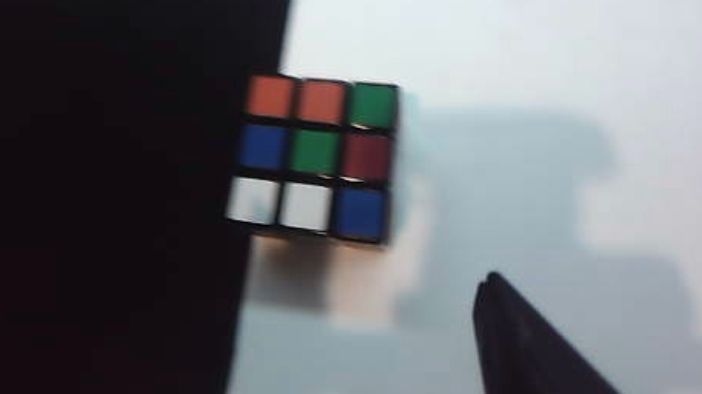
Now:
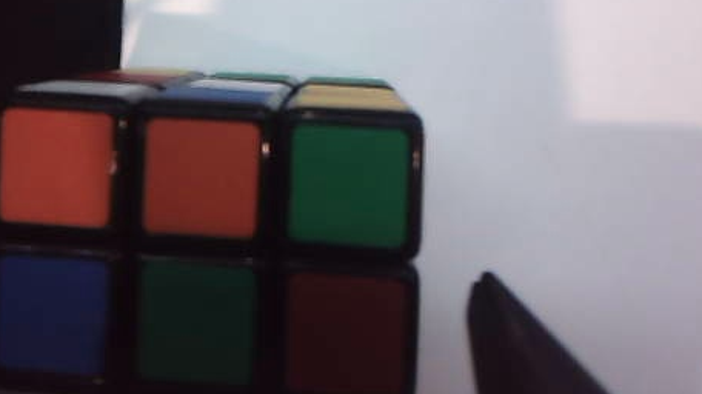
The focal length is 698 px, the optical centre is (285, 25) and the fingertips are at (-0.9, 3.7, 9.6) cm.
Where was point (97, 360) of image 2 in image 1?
[277, 163]
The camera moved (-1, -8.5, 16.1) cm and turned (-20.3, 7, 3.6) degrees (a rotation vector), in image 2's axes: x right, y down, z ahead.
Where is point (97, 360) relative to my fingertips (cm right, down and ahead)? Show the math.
In image 1: (277, 163)
Lens distortion: small
Without the rotation = (277, 163) rotated by (20.3, -7, -3.6) degrees = (192, -84)
Disparity in y = -84 - 360 = -444 px
Pixels from centre = -84 - 25 = -109 px
Depth = (focal length · move down - pixels from centre · move ahead) / disparity = (698 · (-8.5) - (-109) · 16.1) / (-444) = (-5933 - (-1754.9)) / (-444) = -4178.1 / (-444) = 9.4 cm
Right of the camera = (x - centre x) · depth / focal length = (97 - 285) · 9.4 / 698 = -2.5 cm
Down from the camera = (y - centre y) · depth / focal length = (360 - 25) · 9.4 / 698 = 4.5 cm
From the fingertips = (right, down, depth) - fingertips = (-2.5, 4.5, 9.4) - (-0.9, 3.7, 9.6) = (-1.6, 0.8, -0.2) cm
Between the fingers? yes
